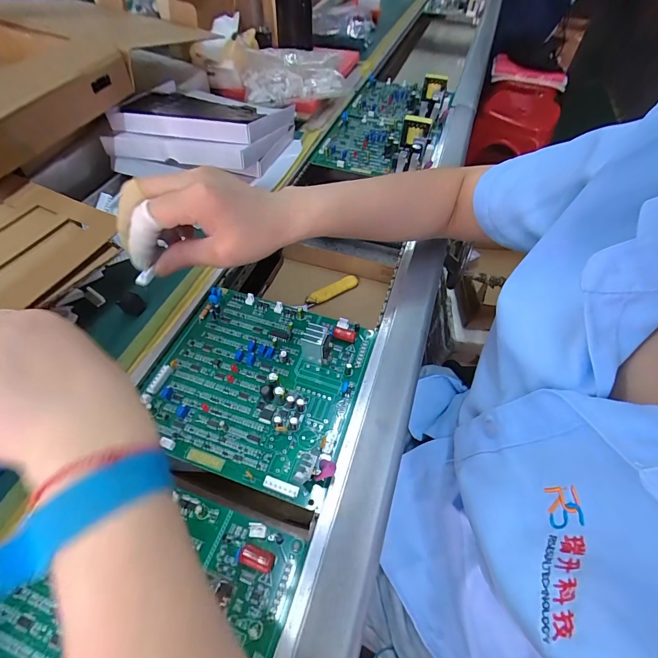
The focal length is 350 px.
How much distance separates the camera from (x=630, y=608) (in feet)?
0.462

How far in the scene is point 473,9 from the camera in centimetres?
114.3

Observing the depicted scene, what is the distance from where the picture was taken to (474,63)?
84.6 cm

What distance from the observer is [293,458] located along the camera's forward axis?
0.289m

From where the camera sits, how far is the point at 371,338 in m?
0.361

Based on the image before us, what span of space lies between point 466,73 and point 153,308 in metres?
0.862

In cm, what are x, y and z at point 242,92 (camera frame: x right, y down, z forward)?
(-16.0, -44.0, 66.0)

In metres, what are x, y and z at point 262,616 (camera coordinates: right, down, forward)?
(-0.043, 0.185, 0.228)

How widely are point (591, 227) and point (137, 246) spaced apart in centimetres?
30.6

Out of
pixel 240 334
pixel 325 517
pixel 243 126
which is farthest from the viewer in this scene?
pixel 243 126

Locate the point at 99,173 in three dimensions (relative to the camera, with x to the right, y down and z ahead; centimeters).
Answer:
(-31.5, -21.3, 48.6)

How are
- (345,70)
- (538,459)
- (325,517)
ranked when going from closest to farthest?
(538,459) → (325,517) → (345,70)

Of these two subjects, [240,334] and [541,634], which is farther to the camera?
[240,334]

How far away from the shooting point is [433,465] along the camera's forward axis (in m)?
0.366

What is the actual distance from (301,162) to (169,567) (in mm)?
547

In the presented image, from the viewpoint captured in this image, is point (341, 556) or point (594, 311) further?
point (341, 556)

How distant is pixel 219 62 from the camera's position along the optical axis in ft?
2.118

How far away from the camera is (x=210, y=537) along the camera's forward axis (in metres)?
0.254

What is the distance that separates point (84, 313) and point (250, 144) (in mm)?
271

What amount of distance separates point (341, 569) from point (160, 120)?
1.722 ft

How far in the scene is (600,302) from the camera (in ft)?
0.627

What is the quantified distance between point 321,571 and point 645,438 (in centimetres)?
19.4
